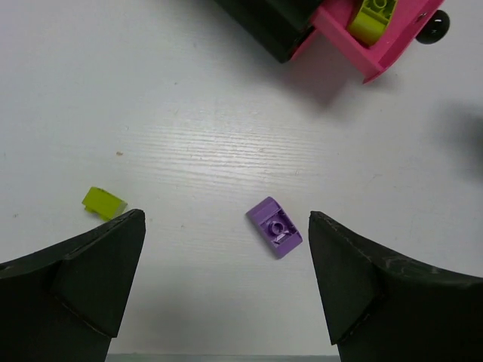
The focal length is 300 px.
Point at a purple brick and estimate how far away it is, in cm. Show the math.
Pixel: (279, 231)
Edges: (259, 204), (291, 249)
Size in pixels = sqrt((291 - 259)^2 + (249 - 204)^2) = 55 px
Real size: about 6.0 cm
Depth = focal length * real size / size in pixels = 300 * 6.0 / 55 = 32.7 cm
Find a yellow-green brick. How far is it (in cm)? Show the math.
Pixel: (101, 203)
Edges: (98, 214), (110, 194)
Size in pixels = sqrt((110 - 98)^2 + (214 - 194)^2) = 23 px
Real size: about 2.2 cm
Depth = focal length * real size / size in pixels = 300 * 2.2 / 23 = 28.7 cm
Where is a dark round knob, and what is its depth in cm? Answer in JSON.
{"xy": [436, 28], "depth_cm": 28.2}
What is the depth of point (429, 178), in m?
0.37
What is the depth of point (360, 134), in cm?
36.2
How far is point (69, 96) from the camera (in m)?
0.32
